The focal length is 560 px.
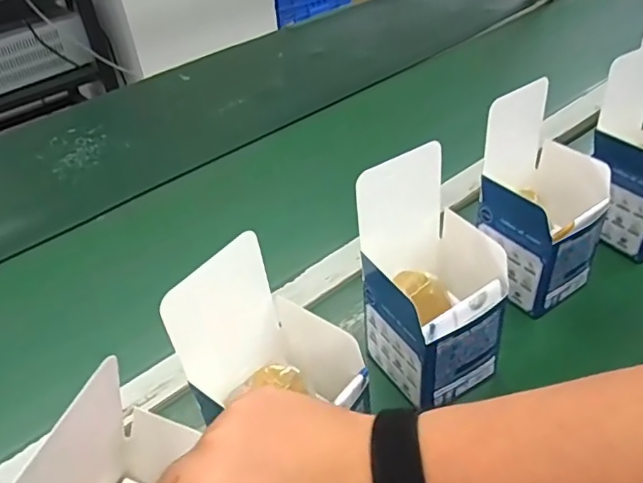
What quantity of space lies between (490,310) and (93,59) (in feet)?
6.286

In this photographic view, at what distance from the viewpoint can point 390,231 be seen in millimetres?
423

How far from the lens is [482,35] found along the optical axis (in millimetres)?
949

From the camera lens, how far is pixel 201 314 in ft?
1.126

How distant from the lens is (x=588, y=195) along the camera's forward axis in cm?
49.7

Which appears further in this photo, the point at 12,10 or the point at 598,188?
the point at 12,10

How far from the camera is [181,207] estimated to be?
873 millimetres

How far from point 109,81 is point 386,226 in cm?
187.9

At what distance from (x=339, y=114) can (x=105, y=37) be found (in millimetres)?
1403

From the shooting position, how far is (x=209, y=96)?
0.878 metres

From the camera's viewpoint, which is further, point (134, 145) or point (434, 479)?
point (134, 145)

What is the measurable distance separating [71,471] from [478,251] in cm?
30.5

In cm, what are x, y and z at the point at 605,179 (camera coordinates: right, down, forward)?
(24.5, -5.3, 47.7)

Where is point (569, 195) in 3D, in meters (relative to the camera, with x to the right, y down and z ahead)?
(0.230, -0.043, 0.512)

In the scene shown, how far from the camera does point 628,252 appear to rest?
558 mm

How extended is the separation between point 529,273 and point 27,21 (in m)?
1.853

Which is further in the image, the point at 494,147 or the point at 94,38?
the point at 94,38

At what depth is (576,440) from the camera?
21.4cm

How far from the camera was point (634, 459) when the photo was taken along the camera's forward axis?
0.204m

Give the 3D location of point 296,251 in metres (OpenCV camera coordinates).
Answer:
(-0.042, 0.016, 0.941)

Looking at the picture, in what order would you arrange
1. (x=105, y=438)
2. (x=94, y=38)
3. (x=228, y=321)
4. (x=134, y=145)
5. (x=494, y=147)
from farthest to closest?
(x=94, y=38), (x=134, y=145), (x=494, y=147), (x=228, y=321), (x=105, y=438)

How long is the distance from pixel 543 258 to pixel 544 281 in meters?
0.025

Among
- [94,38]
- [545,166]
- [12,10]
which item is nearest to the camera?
[545,166]
